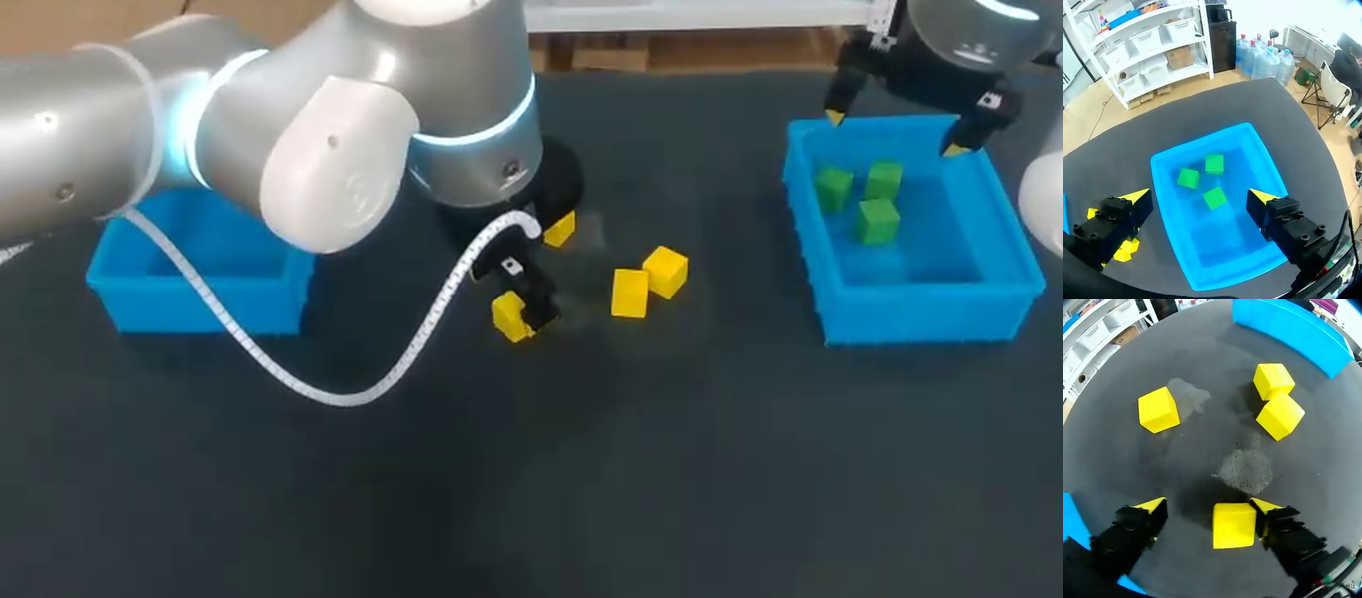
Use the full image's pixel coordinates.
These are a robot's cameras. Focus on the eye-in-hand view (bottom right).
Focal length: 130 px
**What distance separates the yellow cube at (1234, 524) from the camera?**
0.081 metres

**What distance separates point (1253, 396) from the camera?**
0.132 metres

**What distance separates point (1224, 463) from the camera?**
0.119 metres

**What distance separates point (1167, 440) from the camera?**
0.126 metres

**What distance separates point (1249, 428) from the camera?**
0.125 metres

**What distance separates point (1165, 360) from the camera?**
0.151 metres

